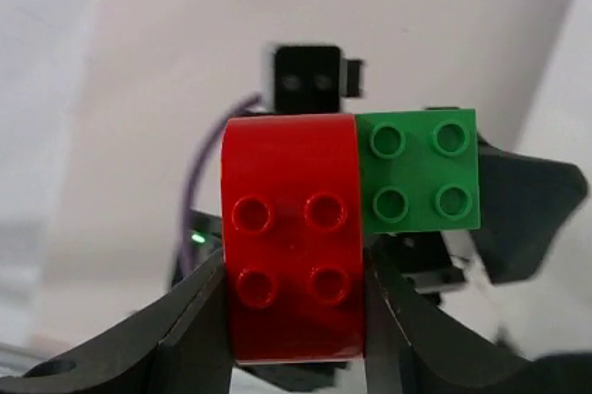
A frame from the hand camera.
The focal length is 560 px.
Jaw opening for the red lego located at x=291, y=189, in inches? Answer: 1.2 inches
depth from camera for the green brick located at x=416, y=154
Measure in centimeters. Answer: It's 14.0 centimeters away.
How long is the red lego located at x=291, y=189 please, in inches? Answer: My estimate is 2.3 inches.
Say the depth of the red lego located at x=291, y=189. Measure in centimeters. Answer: It's roughly 12.5 centimeters from the lens.
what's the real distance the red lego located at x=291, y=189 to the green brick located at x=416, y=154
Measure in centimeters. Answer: Around 3.5 centimeters, point to point.
